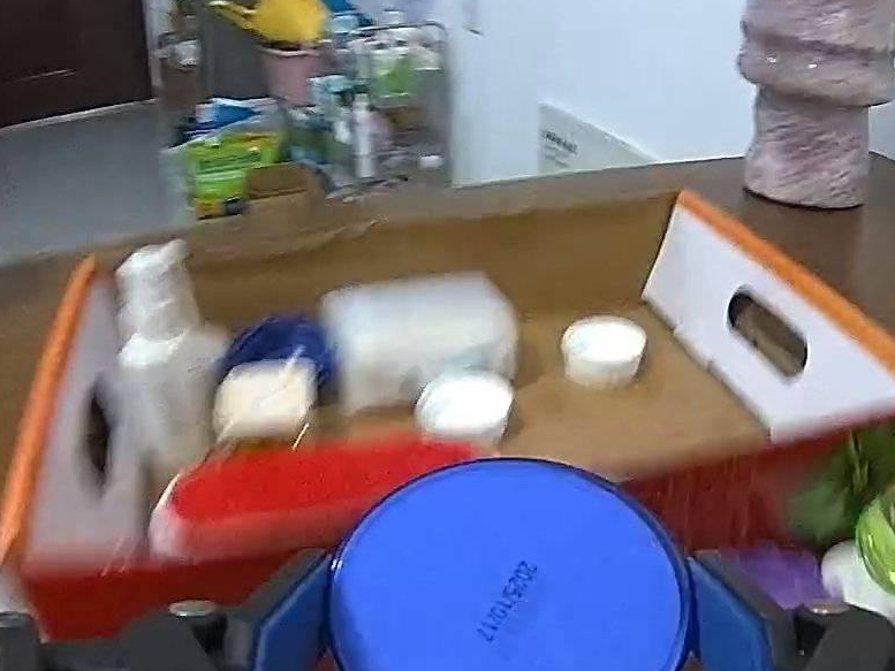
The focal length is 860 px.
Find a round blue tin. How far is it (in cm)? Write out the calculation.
Pixel: (508, 615)
Edge pixels: (330, 624), (689, 624)
Span in pixels = 689 - 330 = 359 px
Actual span ~ 5.3 cm
Distance = focal length * actual span / span in pixels = 860 * 5.3 / 359 = 12.7 cm
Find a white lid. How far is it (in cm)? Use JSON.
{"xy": [841, 573], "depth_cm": 27.4}
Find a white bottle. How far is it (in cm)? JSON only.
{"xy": [169, 355], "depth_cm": 32.6}
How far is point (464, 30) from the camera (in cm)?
190.5
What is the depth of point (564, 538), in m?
0.132
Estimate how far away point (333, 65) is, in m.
2.100
